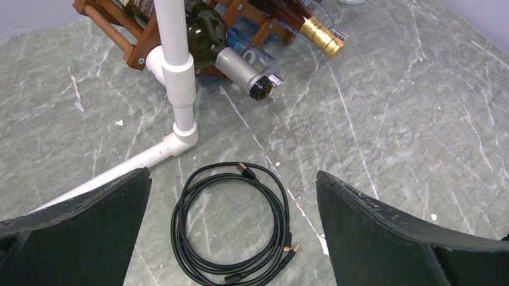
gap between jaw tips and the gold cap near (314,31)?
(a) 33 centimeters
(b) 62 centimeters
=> a
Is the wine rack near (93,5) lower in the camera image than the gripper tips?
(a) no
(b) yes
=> a
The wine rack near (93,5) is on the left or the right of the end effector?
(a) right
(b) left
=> b
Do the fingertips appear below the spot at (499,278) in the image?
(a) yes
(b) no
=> b
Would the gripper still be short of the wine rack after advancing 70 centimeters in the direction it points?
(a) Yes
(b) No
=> b
